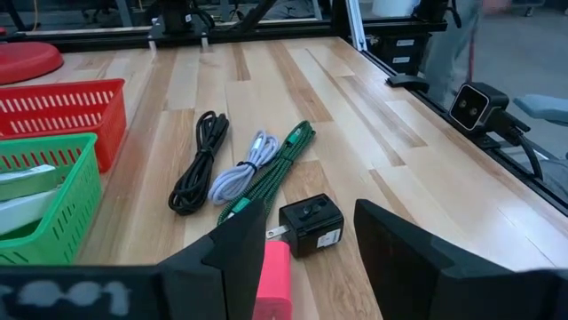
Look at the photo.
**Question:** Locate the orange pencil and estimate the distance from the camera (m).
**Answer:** No orange pencil in view.

**Question:** Where in the image do you see the black charger, and how far from the camera (in m)?
**Answer:** (x=311, y=226), 0.202 m

